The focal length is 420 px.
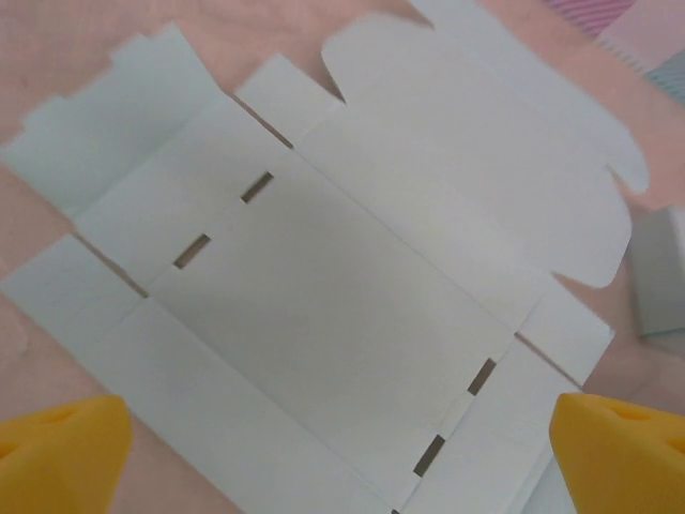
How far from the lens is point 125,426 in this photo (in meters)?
0.09

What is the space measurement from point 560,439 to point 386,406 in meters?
0.14

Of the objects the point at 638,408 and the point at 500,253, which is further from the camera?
the point at 500,253

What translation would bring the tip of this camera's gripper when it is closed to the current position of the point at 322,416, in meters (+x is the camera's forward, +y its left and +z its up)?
(0.112, 0.008, -0.042)

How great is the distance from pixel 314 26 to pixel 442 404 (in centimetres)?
26.2

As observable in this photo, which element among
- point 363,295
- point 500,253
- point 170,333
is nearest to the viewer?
point 170,333

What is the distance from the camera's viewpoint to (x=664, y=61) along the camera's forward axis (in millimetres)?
502

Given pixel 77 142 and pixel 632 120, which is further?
pixel 632 120

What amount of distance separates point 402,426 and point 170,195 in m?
0.17

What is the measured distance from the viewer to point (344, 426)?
20.7 centimetres

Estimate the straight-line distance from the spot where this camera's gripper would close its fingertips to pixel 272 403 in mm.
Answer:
114

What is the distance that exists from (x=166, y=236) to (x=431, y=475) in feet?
0.59

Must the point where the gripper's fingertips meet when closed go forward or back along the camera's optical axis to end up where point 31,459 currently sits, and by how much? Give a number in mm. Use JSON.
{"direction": "back", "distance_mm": 27}

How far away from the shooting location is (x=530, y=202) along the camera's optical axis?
0.891 ft

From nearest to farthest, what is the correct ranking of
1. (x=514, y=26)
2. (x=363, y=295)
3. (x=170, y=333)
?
1. (x=170, y=333)
2. (x=363, y=295)
3. (x=514, y=26)

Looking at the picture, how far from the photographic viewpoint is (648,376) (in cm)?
31.2

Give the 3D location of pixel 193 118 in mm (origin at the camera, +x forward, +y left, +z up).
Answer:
(231, 79, 77)

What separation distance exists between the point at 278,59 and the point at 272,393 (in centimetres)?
20.5

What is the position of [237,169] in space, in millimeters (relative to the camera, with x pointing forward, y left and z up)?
(231, 55, 49)

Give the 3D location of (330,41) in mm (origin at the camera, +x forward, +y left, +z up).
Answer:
(290, 4, 151)

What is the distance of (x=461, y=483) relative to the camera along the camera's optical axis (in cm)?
21.8

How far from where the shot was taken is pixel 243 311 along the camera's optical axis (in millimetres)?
207

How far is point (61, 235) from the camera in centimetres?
18.5

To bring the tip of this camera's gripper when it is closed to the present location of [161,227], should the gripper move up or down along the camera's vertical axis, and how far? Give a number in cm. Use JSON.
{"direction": "up", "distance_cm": 5.0}

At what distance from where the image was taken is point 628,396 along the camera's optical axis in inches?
11.65

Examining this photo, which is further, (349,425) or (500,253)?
(500,253)

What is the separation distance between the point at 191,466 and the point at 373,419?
89 mm
